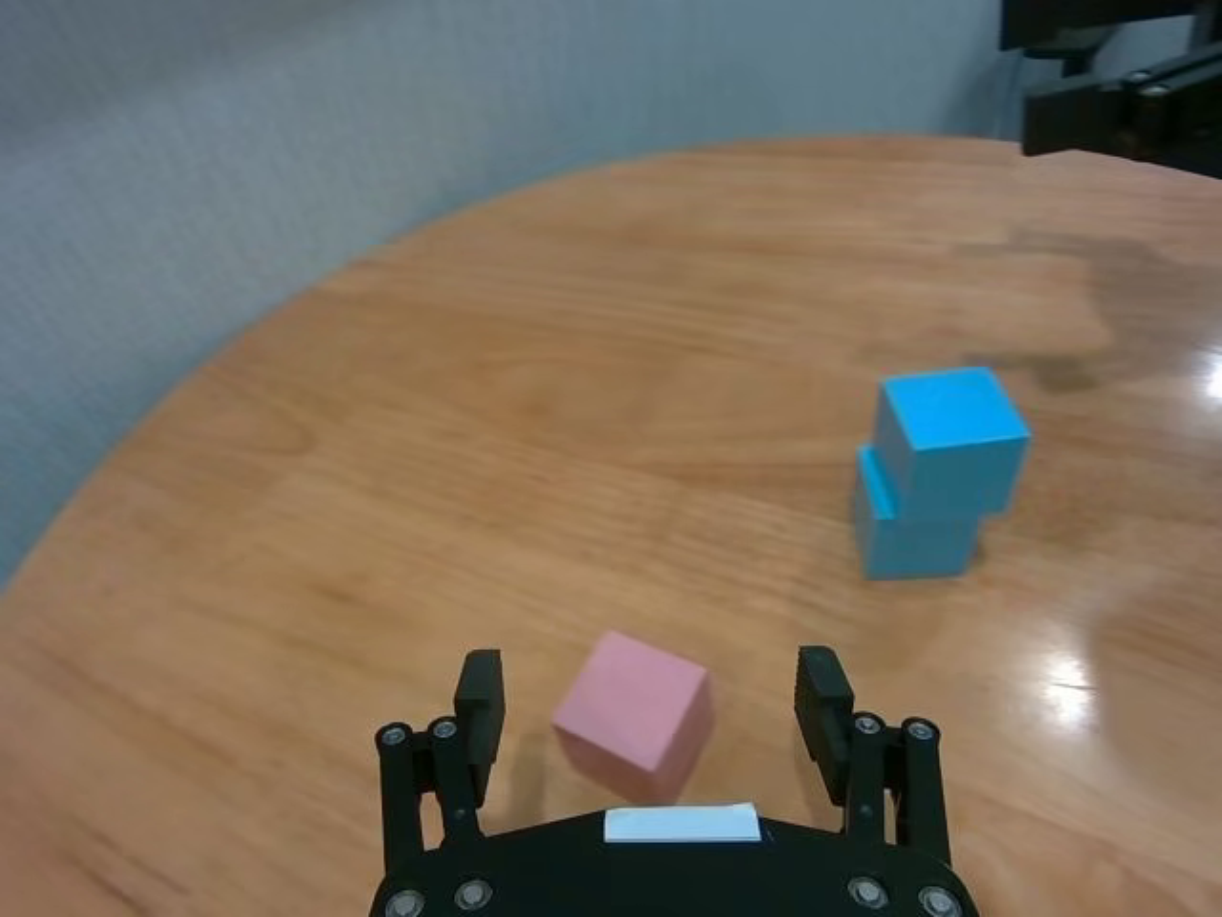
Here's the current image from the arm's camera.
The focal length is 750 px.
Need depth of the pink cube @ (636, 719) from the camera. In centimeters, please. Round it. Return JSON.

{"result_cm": 18}

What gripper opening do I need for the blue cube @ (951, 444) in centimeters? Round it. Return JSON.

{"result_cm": 4}

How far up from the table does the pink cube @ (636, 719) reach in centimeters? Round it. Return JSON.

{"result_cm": 3}

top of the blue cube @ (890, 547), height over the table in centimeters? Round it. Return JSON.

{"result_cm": 3}

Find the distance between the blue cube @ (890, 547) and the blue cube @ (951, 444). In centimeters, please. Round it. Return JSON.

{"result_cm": 4}

